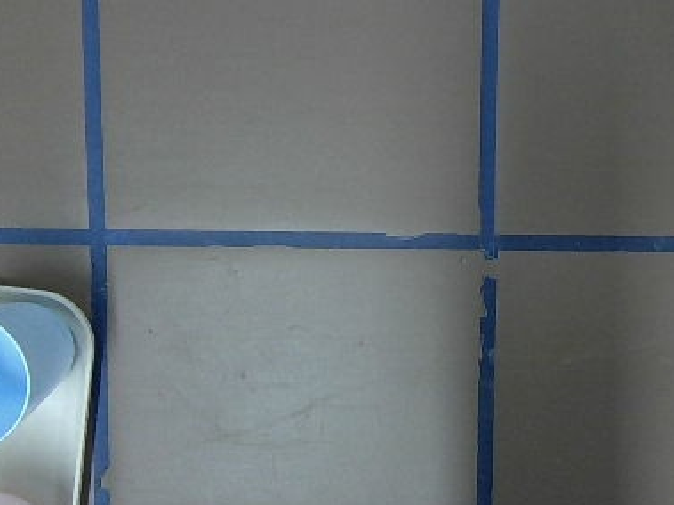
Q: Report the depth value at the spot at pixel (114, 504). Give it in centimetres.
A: about 54.1 cm
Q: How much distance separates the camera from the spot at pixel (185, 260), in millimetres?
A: about 519 mm
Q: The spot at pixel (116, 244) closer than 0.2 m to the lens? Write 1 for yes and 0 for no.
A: 0
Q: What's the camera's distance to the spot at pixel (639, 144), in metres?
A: about 0.485 m
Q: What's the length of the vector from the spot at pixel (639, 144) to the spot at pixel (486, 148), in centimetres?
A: about 9.3 cm
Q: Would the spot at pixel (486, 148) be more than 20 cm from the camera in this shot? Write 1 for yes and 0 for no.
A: 1
